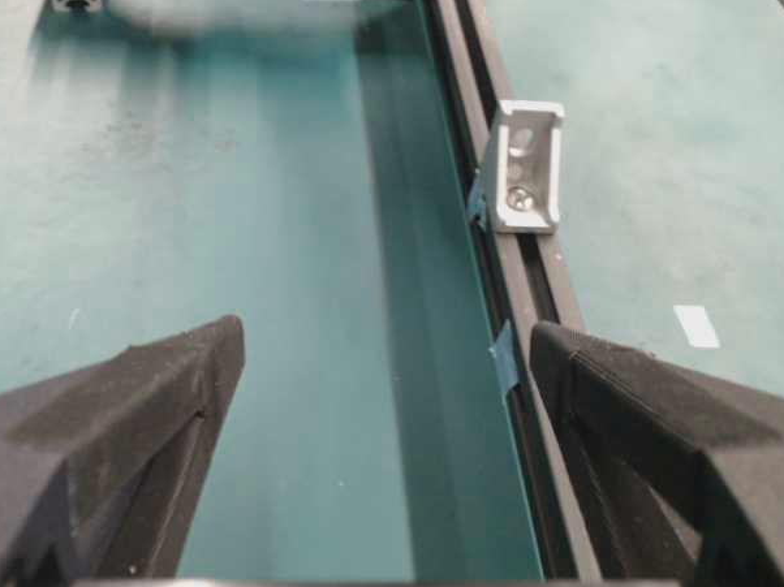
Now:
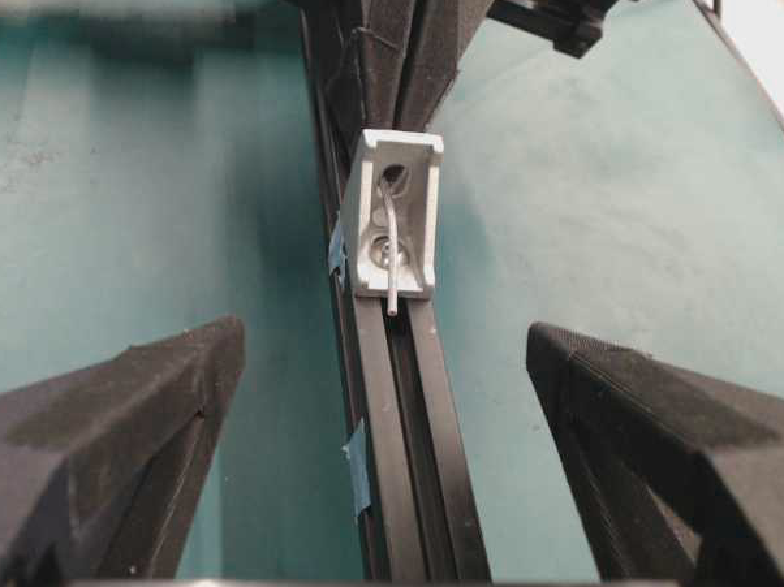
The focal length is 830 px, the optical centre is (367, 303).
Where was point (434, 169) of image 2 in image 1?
[556, 131]
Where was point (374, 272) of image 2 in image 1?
[510, 213]
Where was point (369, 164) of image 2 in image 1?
[505, 129]
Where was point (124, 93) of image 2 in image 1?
[286, 91]
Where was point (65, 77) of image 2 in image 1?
[239, 80]
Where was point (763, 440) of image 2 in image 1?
on the gripper
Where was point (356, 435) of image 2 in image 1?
[501, 335]
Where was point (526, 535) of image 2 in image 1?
hidden
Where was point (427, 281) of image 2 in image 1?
[553, 219]
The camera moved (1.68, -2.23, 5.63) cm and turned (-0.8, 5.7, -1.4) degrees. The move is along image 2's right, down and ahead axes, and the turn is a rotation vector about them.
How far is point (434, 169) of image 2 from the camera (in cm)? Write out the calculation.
In image 1: (556, 131)
Lens distortion: small
Without the rotation = (556, 131) rotated by (0.8, -5.7, 1.4) degrees = (475, 126)
Disparity in y = 126 - 169 = -43 px
Pixels from centre = 126 - 303 = -177 px
Depth = (focal length * move down - pixels from centre * move ahead) / disparity = (830 * (-2.23) - (-177) * 5.63) / (-43) = (-1850.9 - (-996.51)) / (-43) = -854.39 / (-43) = 19.9 cm
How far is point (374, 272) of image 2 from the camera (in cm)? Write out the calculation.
In image 1: (510, 213)
Lens distortion: small
Without the rotation = (510, 213) rotated by (0.8, -5.7, 1.4) degrees = (429, 205)
Disparity in y = 205 - 272 = -67 px
Pixels from centre = 205 - 303 = -98 px
Depth = (focal length * move down - pixels from centre * move ahead) / disparity = (830 * (-2.23) - (-98) * 5.63) / (-67) = (-1850.9 - (-551.74)) / (-67) = -1299.16 / (-67) = 19.4 cm
